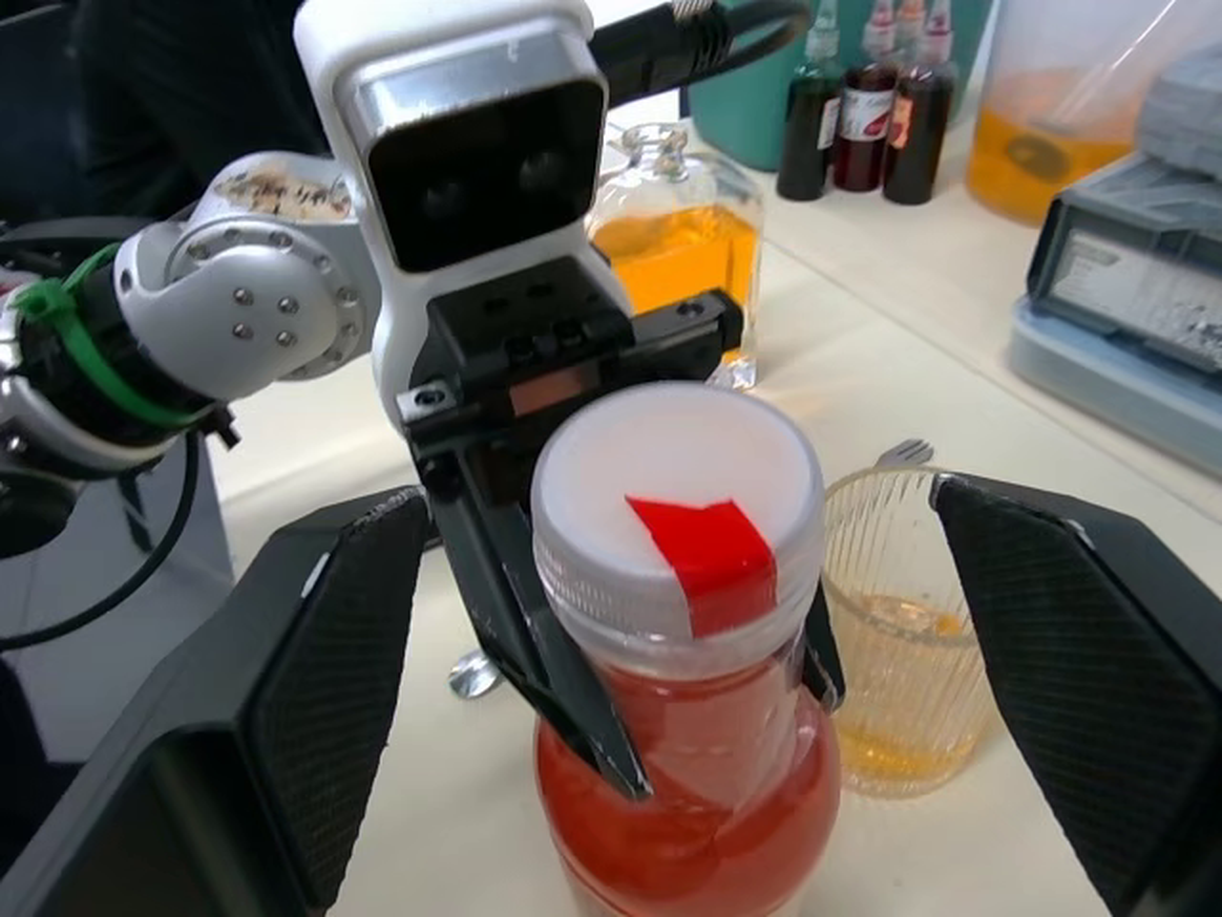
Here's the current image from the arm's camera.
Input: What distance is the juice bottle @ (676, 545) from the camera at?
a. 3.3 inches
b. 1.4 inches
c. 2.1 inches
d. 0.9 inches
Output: a. 3.3 inches
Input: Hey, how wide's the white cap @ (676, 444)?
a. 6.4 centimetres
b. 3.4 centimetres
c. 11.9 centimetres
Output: b. 3.4 centimetres
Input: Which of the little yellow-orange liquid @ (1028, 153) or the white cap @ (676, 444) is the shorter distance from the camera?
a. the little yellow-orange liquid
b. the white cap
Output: b. the white cap
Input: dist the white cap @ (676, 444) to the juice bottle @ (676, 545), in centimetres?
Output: 1.7 centimetres
